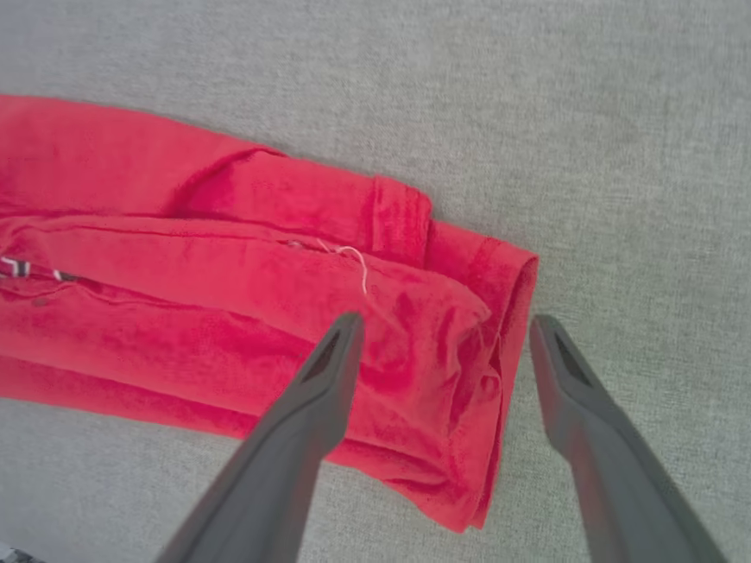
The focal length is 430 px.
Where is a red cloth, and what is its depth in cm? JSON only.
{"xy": [148, 286], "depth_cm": 16.7}
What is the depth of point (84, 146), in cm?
18.1
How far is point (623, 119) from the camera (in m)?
0.160
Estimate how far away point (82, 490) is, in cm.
20.3
